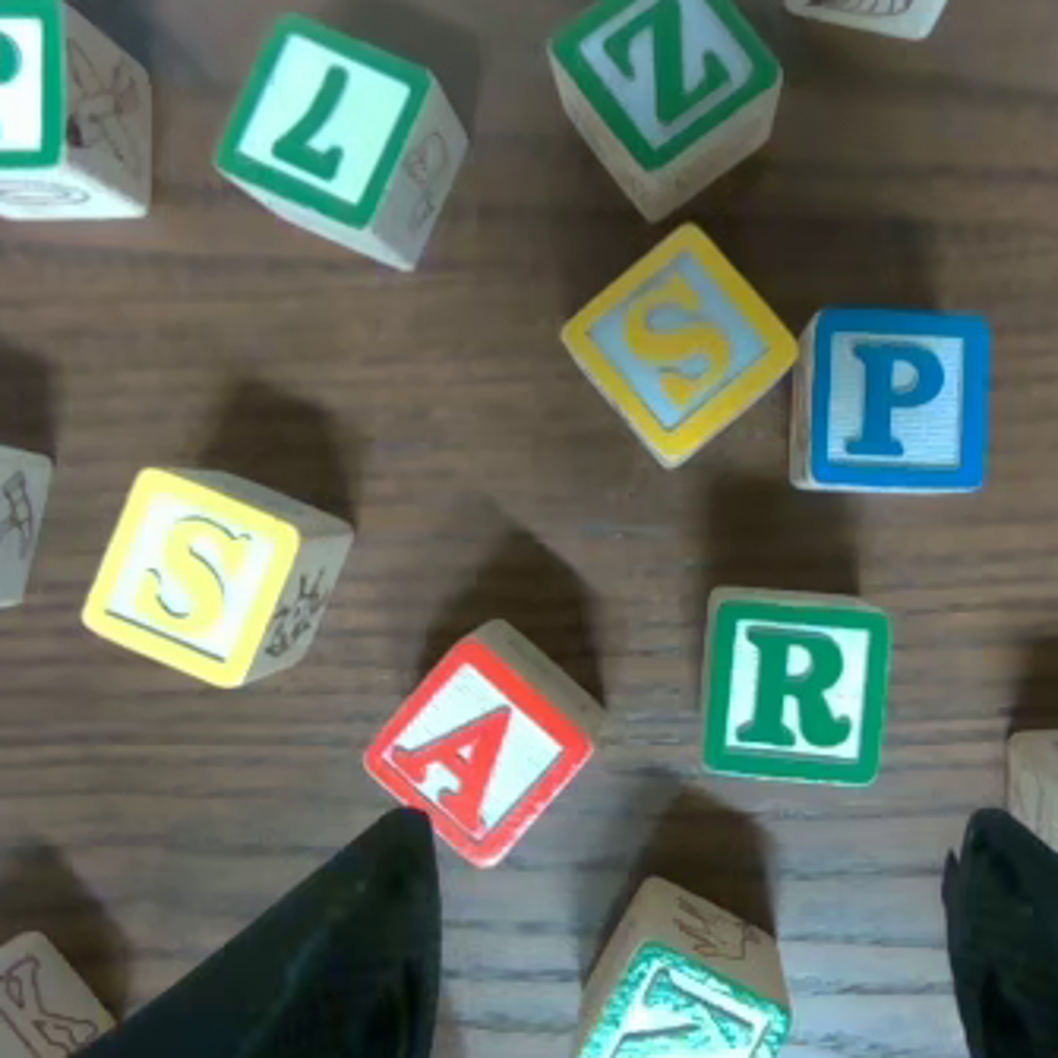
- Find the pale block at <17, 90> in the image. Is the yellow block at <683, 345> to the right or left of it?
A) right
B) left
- A) right
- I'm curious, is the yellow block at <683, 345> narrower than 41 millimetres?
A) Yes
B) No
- A) Yes
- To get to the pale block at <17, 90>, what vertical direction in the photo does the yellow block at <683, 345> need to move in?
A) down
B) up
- B) up
